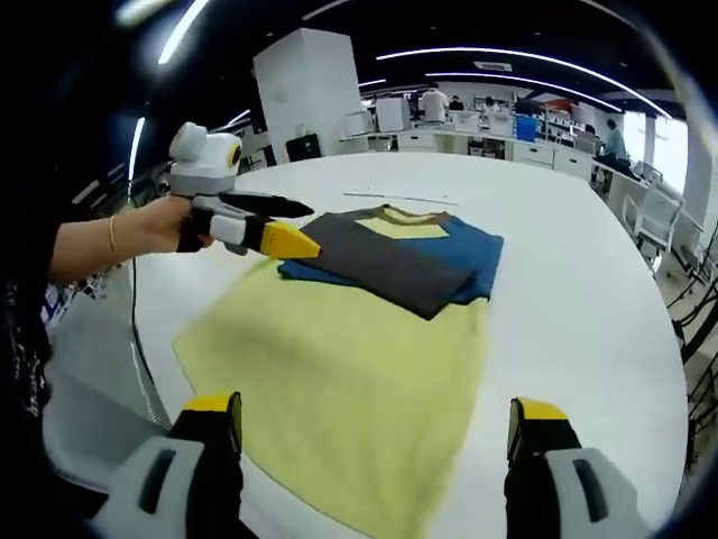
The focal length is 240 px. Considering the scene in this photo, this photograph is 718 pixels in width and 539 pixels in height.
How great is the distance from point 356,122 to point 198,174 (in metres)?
2.65

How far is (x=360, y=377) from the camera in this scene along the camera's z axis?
195 mm

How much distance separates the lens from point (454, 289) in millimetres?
249

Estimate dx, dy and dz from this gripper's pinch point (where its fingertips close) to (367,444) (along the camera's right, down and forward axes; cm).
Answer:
(-1.3, 6.0, 2.1)

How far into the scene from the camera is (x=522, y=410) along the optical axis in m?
0.08

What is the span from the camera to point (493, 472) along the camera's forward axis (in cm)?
11.3

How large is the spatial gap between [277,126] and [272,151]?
526 mm

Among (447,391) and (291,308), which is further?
(291,308)

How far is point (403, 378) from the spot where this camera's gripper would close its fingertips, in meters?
0.07

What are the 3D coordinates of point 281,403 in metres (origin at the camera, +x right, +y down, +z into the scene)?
(-0.079, 0.102, 0.182)

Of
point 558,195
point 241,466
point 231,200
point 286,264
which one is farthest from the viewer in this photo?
point 558,195

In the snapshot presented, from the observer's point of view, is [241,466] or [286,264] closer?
[241,466]

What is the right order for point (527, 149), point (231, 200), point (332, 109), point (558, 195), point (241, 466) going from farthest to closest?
point (332, 109) → point (527, 149) → point (558, 195) → point (231, 200) → point (241, 466)

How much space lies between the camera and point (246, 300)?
30.3 centimetres

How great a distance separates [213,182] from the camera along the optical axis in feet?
0.56

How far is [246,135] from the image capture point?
4127mm

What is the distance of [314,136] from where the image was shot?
2.30 meters

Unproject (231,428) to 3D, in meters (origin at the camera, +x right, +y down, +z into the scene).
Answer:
(-0.055, 0.056, 0.070)

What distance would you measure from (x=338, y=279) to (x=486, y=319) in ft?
0.60

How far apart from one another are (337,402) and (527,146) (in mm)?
2331

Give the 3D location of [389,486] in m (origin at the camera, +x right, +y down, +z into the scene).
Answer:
(0.013, 0.137, 0.121)

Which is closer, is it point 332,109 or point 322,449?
point 322,449

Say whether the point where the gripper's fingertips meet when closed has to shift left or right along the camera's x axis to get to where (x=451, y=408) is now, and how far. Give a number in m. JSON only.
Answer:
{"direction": "right", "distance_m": 0.052}

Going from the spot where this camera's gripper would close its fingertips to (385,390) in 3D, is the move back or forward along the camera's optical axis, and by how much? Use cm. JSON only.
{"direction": "forward", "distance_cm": 5.5}

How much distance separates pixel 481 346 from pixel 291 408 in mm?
178

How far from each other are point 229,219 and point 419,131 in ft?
7.81

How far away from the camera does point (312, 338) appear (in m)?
0.24
